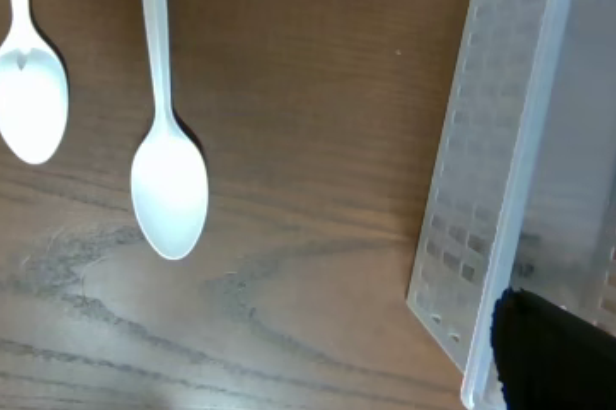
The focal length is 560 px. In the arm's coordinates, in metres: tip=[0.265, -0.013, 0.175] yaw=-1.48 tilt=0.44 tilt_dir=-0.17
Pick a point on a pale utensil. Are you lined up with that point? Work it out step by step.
Pale utensil: pixel (168, 163)
Where the gripper would land: (183, 178)
Error right in the image: about -0.008 m
Error up in the image: about 0.008 m
Image right, in the arm's axes = (cos(yaw), sin(yaw)) = (cos(-1.48), sin(-1.48)) = (0.091, -0.996)
Image up, in the arm's axes = (-sin(yaw), cos(yaw)) = (0.996, 0.091)
Move = error right * image right + error up * image up = -0.008 * (0.091, -0.996) + 0.008 * (0.996, 0.091) = (0.007, 0.009) m
Goal = tip + move = (0.265, -0.013) + (0.007, 0.009) = (0.272, -0.004) m
Length of the move = sqrt(0.007^2 + 0.009^2) = 0.011 m
Lined up (within 0.02 m)? 0.011 < 0.02, so yes
